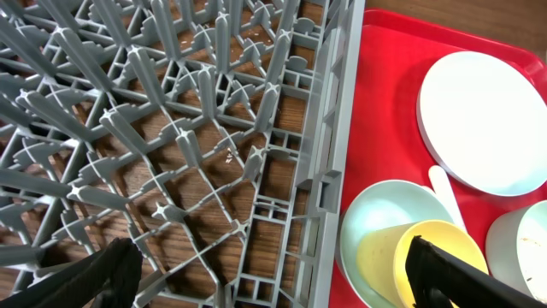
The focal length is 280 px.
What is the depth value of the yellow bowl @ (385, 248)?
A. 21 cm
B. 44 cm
A
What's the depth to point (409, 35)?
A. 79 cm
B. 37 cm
B
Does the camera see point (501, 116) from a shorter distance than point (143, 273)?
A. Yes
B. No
B
